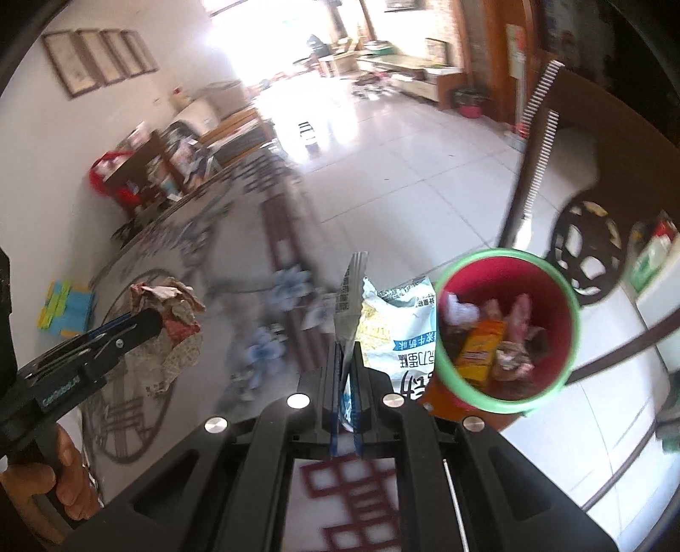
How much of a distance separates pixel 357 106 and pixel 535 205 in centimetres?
221.5

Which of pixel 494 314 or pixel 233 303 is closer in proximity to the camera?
pixel 233 303

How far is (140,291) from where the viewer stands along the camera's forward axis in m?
0.14

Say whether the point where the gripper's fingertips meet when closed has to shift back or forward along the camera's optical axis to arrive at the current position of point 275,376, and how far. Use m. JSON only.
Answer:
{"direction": "forward", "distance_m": 0.148}

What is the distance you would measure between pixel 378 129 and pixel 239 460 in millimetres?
2430

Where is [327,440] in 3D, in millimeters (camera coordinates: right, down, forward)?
(-4, 44, 64)

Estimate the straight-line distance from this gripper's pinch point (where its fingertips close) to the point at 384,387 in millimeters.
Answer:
44

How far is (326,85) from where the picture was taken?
130.16 inches

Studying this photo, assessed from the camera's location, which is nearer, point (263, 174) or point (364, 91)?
point (263, 174)

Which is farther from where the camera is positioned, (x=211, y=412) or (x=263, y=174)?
(x=263, y=174)

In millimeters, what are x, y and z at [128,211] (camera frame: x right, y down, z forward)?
(-1063, -376, 951)

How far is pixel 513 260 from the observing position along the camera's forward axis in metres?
0.36

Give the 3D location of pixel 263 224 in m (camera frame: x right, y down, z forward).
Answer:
(-0.133, -0.107, 0.427)

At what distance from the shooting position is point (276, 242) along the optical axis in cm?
39.1

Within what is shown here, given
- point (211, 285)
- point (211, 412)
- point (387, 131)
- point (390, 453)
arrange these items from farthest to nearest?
point (387, 131)
point (211, 285)
point (211, 412)
point (390, 453)

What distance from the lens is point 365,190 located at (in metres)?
1.57

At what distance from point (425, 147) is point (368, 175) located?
51.6 centimetres

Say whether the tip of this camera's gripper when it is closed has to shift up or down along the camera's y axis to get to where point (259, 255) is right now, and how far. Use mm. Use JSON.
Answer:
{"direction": "up", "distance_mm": 84}

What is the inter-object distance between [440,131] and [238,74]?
2761 millimetres

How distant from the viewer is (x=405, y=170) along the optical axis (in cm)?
157.4

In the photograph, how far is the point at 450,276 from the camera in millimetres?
367

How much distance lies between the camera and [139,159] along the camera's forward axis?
2.556 feet

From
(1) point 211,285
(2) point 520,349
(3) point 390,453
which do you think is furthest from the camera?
(1) point 211,285

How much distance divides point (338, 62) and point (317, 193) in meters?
3.44

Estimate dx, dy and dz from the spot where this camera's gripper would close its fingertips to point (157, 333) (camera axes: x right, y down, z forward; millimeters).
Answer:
(-120, -6, 8)

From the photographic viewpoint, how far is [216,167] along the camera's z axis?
181.3 cm

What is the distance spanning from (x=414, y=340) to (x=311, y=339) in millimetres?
166
